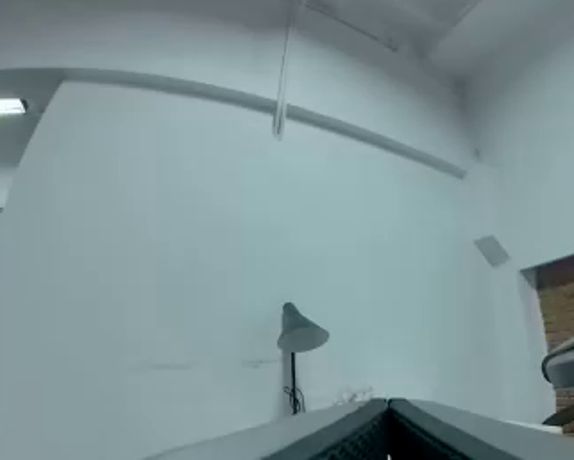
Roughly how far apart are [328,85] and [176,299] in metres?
1.21

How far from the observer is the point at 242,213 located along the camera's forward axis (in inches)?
41.89

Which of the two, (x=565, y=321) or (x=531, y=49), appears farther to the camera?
(x=531, y=49)

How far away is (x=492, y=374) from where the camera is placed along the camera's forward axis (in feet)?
3.35

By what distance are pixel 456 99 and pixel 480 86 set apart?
19.7 cm

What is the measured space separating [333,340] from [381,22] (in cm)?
209.8

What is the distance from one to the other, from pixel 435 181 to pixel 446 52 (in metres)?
1.08

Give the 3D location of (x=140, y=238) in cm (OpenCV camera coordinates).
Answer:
(-50.0, 2.1, 94.2)

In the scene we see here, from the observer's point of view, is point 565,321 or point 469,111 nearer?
point 565,321

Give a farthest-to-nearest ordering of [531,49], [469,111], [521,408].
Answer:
[469,111] > [531,49] > [521,408]

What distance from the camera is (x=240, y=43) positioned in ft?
4.32

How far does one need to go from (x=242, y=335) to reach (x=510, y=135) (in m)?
1.80

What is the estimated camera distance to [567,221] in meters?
0.87

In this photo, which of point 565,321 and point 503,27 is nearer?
point 565,321

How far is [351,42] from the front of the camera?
5.133 feet

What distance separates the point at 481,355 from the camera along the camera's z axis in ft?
3.46

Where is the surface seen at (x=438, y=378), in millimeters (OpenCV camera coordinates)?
(652, 679, 967)

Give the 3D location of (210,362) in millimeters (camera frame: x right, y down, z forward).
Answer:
(-268, 415, 848)

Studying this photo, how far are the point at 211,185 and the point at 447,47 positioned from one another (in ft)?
6.05

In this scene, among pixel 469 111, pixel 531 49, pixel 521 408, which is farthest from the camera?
pixel 469 111

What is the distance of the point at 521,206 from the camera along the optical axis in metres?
1.14

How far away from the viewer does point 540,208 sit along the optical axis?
1027mm

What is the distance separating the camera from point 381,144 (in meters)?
1.38
